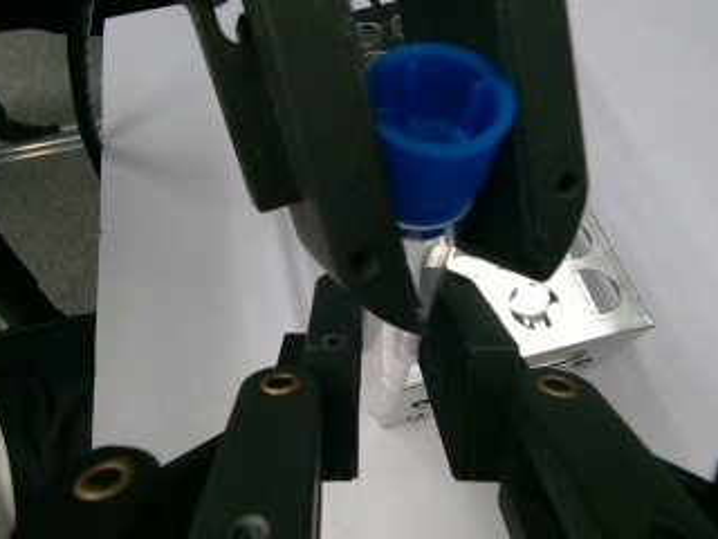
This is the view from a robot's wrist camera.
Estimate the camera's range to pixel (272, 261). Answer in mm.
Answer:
280
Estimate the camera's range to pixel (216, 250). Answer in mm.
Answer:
285
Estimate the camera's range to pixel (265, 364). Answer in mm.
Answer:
253
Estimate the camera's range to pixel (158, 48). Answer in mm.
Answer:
364
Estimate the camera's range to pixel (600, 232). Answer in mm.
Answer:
196
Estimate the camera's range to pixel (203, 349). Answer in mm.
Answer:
258
